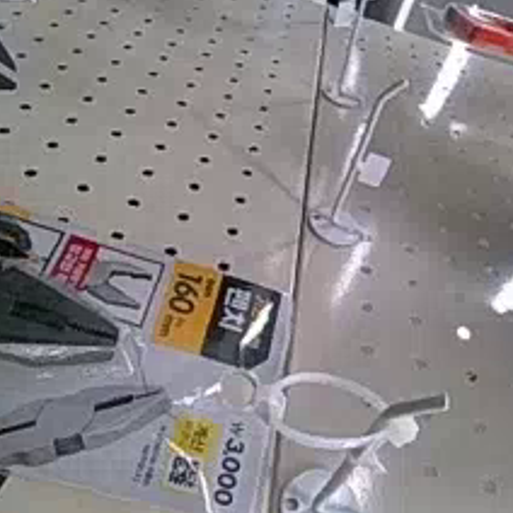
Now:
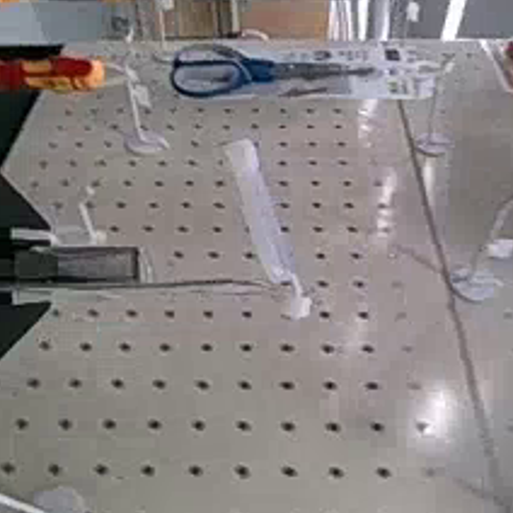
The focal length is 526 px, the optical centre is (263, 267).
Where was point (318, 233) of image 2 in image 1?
[169, 126]
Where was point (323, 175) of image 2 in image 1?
[204, 82]
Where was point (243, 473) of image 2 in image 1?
out of view
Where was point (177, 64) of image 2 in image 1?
out of view
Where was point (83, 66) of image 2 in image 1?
out of view
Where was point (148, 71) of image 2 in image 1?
out of view
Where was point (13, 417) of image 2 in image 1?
out of view
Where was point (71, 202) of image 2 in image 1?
out of view
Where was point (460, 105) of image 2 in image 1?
[387, 77]
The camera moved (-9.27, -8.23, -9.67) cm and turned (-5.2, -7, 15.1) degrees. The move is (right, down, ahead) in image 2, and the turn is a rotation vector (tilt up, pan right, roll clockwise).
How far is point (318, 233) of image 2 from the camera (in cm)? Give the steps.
Same point in image 1: (169, 126)
Lens distortion: small
Without the rotation = (169, 126) rotated by (5.2, 7, -15.1) degrees = (192, 99)
Parallax in y = 99 − 233 = -134 px
Pixels from centre = 99 − 267 = -168 px
Depth = (focal length × move down − pixels from centre × move ahead) / parallax = (526 × (-8.23) − (-168) × (-9.67)) / (-134) = (-4328.98 − 1624.56) / (-134) = -5953.54 / (-134) = 44.4 cm
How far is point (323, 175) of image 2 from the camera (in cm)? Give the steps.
Same point in image 1: (204, 82)
Lens distortion: small
Without the rotation = (204, 82) rotated by (5.2, 7, -15.1) degrees = (213, 44)
Parallax in y = 44 − 175 = -131 px
Pixels from centre = 44 − 267 = -223 px
Depth = (focal length × move down − pixels from centre × move ahead) / parallax = (526 × (-8.23) − (-223) × (-9.67)) / (-131) = (-4328.98 − 2156.41) / (-131) = -6485.39 / (-131) = 49.5 cm
